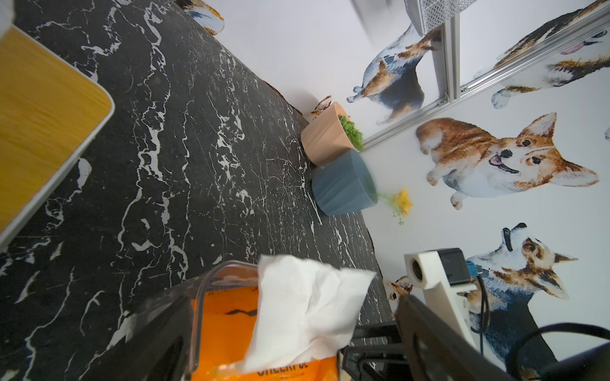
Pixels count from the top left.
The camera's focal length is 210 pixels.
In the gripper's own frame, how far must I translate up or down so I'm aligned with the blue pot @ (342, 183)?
Down: 11.7 cm
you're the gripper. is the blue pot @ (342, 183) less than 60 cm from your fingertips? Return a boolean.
True
